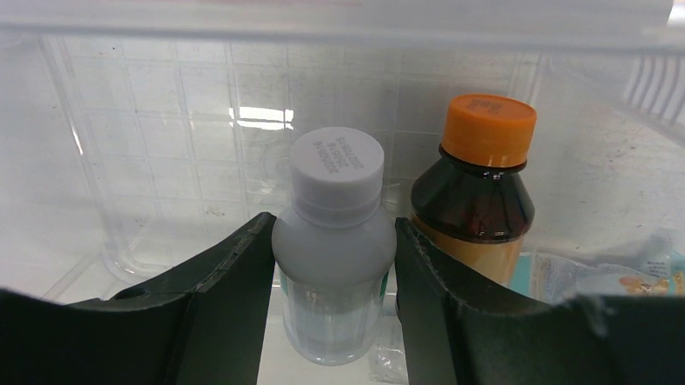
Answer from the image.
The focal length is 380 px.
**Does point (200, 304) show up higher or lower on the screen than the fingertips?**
lower

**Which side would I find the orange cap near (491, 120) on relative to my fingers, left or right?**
right

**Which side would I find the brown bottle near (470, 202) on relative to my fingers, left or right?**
right

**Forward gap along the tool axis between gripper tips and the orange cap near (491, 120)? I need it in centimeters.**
0.7

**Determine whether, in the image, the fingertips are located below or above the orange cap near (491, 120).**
below

